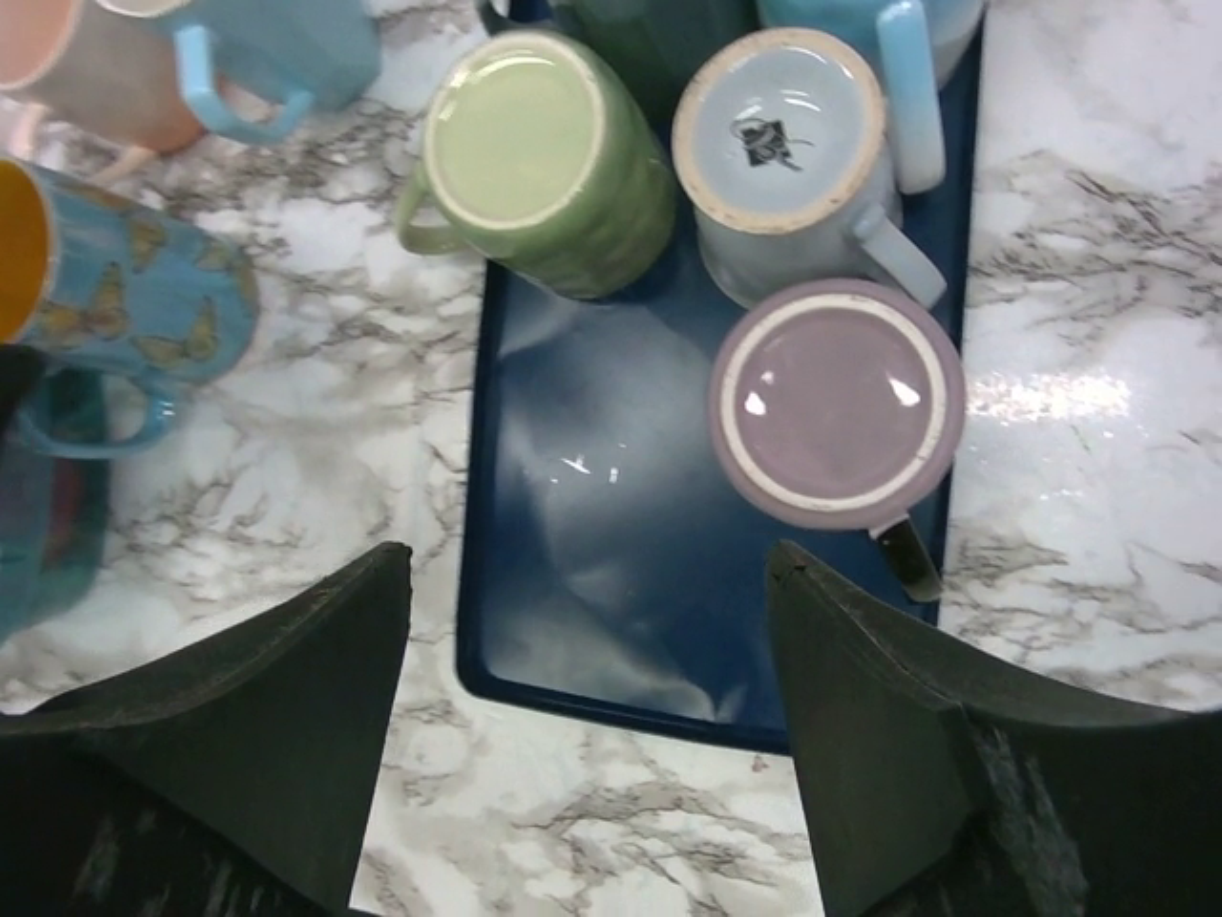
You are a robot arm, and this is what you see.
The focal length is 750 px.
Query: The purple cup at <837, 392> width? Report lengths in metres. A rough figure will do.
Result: 0.08 metres
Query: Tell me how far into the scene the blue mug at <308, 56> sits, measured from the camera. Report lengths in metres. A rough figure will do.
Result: Approximately 0.34 metres.
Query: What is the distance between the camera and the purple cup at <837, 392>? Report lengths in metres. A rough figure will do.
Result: Somewhere near 0.24 metres.
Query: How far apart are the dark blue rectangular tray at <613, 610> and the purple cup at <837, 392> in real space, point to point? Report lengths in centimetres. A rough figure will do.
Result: Somewhere around 16 centimetres.
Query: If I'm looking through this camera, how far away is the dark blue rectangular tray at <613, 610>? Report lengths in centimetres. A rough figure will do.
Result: 35 centimetres or so.
